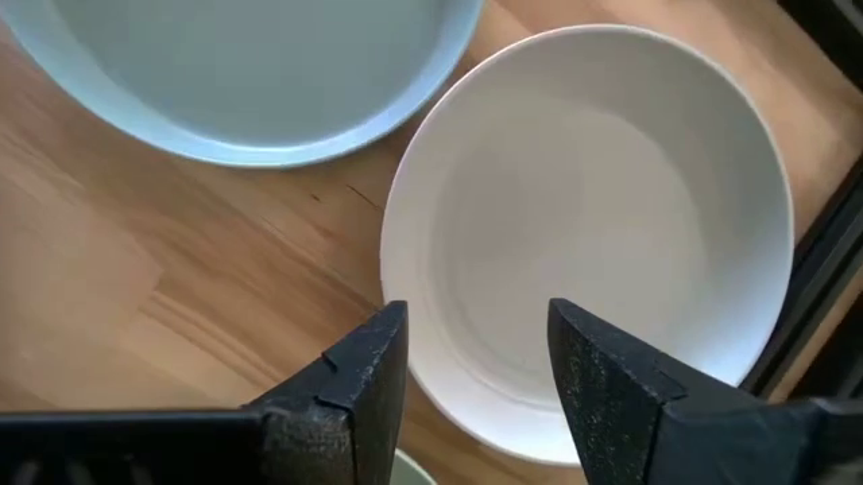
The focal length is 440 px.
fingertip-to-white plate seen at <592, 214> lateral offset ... 2.6 in right.
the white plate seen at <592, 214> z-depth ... 8.7 in.
